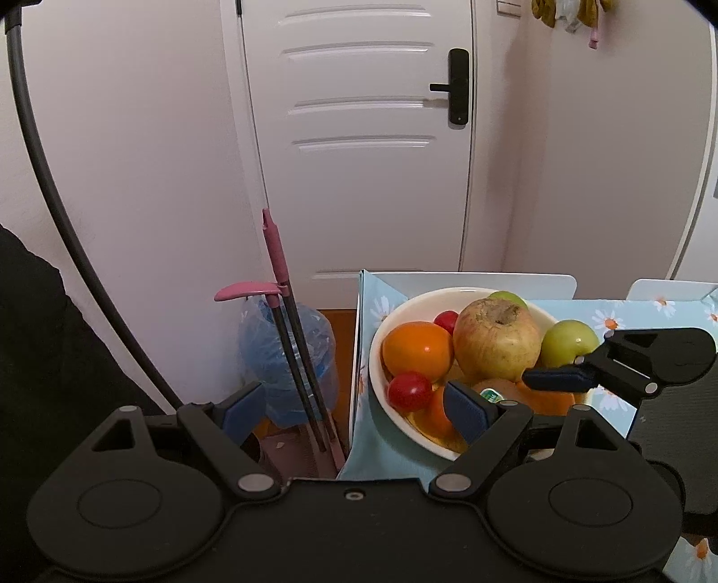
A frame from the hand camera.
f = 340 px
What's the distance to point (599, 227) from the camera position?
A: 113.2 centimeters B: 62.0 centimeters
B: 62.0 centimeters
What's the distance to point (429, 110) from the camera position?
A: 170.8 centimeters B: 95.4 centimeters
B: 95.4 centimeters
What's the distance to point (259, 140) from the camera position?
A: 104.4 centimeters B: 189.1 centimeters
A: 104.4 centimeters
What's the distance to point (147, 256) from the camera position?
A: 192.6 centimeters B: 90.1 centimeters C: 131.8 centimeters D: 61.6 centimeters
D: 61.6 centimeters
